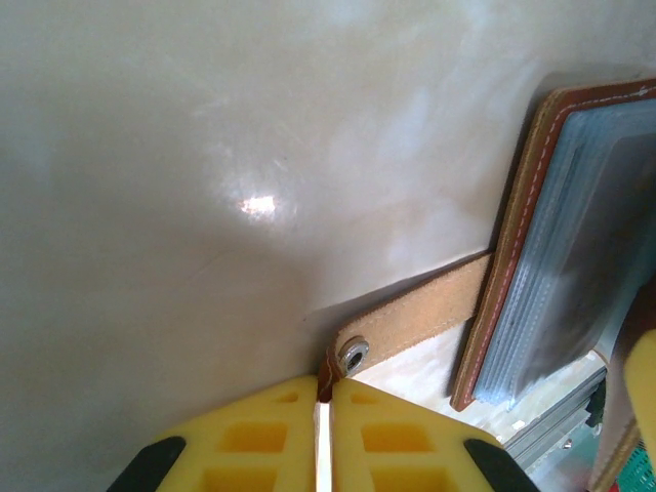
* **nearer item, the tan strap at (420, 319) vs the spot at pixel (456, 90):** The spot at pixel (456, 90).
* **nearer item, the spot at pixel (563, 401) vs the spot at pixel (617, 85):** The spot at pixel (617, 85).
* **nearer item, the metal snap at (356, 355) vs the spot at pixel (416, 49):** The spot at pixel (416, 49).
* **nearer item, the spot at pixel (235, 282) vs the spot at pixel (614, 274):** The spot at pixel (235, 282).
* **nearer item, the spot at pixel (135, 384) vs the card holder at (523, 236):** The spot at pixel (135, 384).
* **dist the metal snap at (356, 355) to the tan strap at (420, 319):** 2.1 cm.
